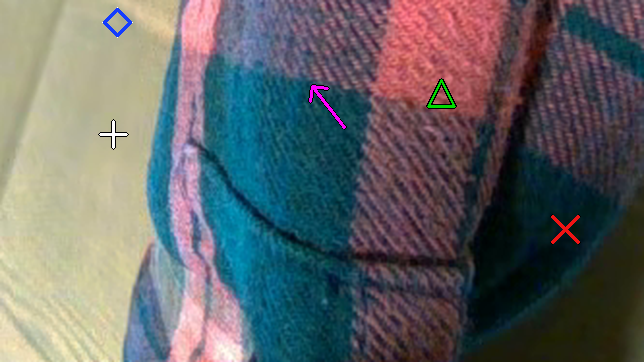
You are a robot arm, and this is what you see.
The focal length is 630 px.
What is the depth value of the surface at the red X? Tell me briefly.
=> Roughly 0.08m from the viewpoint.
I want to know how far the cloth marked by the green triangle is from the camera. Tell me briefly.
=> Estimated at 0.07m.
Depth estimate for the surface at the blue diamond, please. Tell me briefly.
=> Roughly 0.35m.
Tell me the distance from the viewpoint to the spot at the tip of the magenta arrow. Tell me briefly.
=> Maybe 0.07m.
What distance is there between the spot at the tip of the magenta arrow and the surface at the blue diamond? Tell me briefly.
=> 0.31m or so.
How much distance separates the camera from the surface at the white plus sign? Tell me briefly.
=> 0.34m.
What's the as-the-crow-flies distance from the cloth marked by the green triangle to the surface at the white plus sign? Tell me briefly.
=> Straight line: 0.30m.
